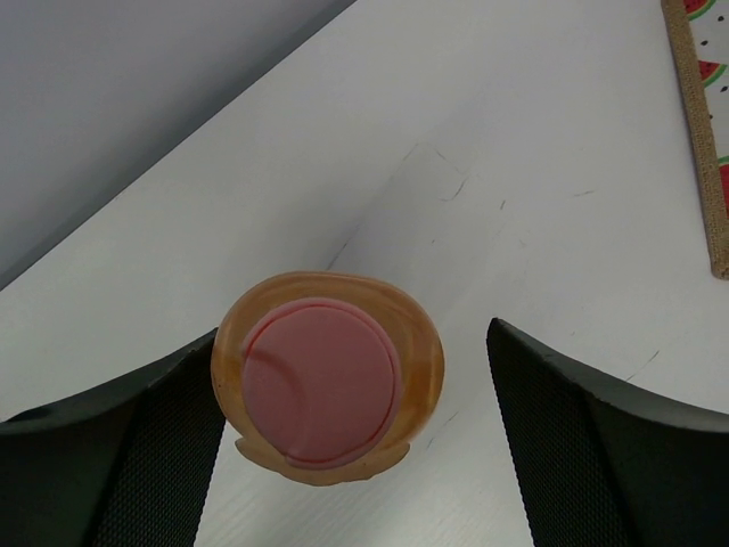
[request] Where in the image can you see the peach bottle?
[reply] (326, 388)
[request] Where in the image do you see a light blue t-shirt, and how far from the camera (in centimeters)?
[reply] I don't see a light blue t-shirt.
